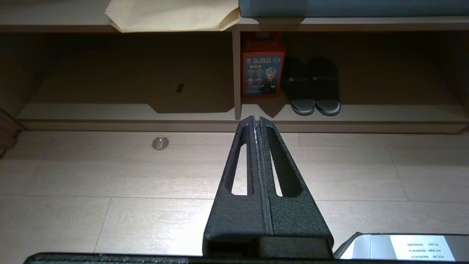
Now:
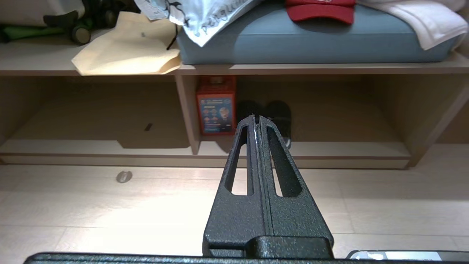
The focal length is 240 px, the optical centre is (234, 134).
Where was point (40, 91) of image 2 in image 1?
[49, 46]
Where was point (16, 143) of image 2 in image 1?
[36, 108]
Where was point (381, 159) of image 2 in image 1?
[437, 123]
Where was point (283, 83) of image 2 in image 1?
[323, 35]
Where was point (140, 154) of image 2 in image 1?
[177, 120]
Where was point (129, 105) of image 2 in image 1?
[153, 61]
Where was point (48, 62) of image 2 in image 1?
[72, 14]
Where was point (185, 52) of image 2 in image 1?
[249, 2]
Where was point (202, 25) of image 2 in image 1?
out of view
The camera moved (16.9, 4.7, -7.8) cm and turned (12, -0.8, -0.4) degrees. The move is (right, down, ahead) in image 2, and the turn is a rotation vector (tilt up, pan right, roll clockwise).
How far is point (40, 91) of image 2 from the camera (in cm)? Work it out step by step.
Same point in image 1: (49, 46)
Lens distortion: small
Without the rotation = (49, 46) rotated by (-12, 0.8, 0.4) degrees = (64, 99)
Parallax in x = 64 - 40 = 24 px
Pixels from centre = 64 - 234 = -170 px
Depth = (focal length * move right - pixels from centre * move ahead) / parallax = (240 * 16.9 - (-170) * (-7.8)) / 24 = (4056 - 1326) / 24 = 2730 / 24 = 113.8 cm
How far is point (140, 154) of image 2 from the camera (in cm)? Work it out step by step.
Same point in image 1: (177, 120)
Lens distortion: small
Without the rotation = (177, 120) rotated by (-12, 0.8, 0.4) degrees = (180, 170)
Parallax in x = 180 - 140 = 40 px
Pixels from centre = 180 - 234 = -54 px
Depth = (focal length * move right - pixels from centre * move ahead) / parallax = (240 * 16.9 - (-54) * (-7.8)) / 40 = (4056 - 421.2) / 40 = 3634.8 / 40 = 90.9 cm
